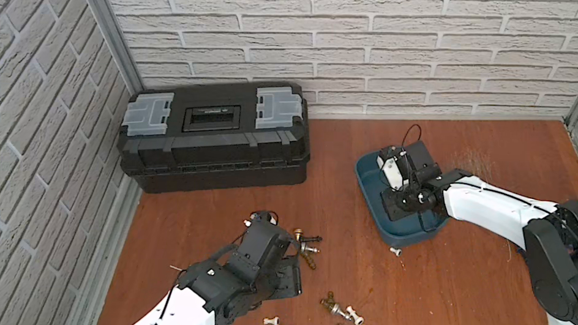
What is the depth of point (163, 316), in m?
0.51
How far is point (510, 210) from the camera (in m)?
0.60
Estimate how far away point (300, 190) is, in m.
1.07
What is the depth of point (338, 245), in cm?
98.8
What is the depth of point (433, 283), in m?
0.93
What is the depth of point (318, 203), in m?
1.05
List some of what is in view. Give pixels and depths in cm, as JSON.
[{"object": "black toolbox grey latches", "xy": [233, 133], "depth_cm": 95.5}]
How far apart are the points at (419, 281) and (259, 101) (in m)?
0.53
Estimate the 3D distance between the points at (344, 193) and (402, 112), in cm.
32.8
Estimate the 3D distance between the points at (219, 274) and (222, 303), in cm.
4.6
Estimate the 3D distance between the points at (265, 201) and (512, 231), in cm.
61.7
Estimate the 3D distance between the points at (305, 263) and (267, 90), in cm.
40.7
